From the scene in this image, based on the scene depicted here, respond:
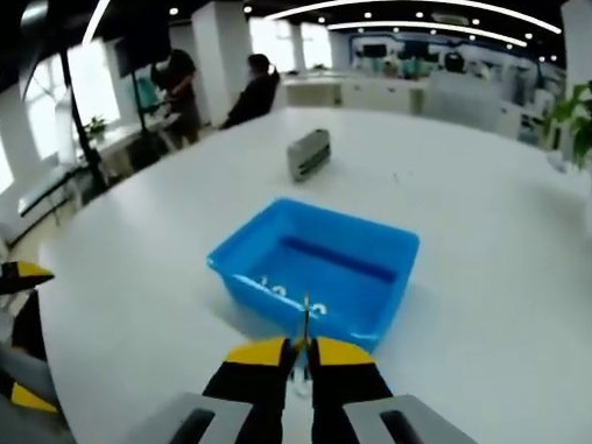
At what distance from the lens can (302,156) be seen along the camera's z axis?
0.413 m

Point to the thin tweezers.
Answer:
(307, 322)

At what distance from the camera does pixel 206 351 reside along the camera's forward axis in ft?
0.641

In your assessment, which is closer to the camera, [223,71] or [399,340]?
[399,340]

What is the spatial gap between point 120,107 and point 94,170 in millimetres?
3579

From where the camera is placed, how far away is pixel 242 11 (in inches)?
112.68

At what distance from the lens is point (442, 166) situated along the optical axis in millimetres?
444

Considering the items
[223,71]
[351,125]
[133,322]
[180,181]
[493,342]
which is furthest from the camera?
[223,71]

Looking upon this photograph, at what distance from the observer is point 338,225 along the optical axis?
0.849 feet

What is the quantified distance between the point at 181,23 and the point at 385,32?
14.258 feet

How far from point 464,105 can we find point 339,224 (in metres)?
1.419

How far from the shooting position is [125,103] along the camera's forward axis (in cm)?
299.2

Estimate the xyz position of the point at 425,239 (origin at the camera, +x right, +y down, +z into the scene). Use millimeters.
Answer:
(163, 23, 281)

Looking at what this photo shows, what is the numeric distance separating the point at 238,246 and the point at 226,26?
408.8 centimetres

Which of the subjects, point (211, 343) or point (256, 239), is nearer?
point (211, 343)

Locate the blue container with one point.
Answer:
(317, 262)

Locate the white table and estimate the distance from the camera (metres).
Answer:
(481, 223), 0.287 metres

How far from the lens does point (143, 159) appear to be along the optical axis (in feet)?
7.442

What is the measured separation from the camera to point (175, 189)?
1.620 feet

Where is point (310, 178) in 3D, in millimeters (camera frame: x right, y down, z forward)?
(26, -78, 446)
